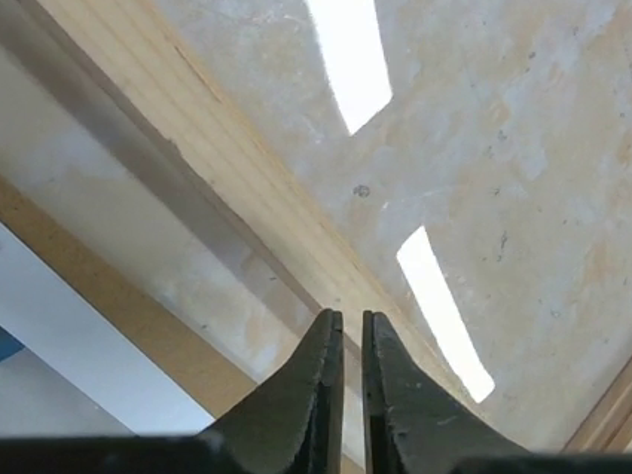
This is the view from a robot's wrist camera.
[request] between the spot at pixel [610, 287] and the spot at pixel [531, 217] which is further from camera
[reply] The spot at pixel [610, 287] is the farther one.
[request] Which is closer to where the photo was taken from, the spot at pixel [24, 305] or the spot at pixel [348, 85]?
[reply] The spot at pixel [24, 305] is the nearer one.
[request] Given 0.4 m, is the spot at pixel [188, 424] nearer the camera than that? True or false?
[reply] True
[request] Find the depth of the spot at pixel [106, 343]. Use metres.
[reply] The depth is 0.158 m.
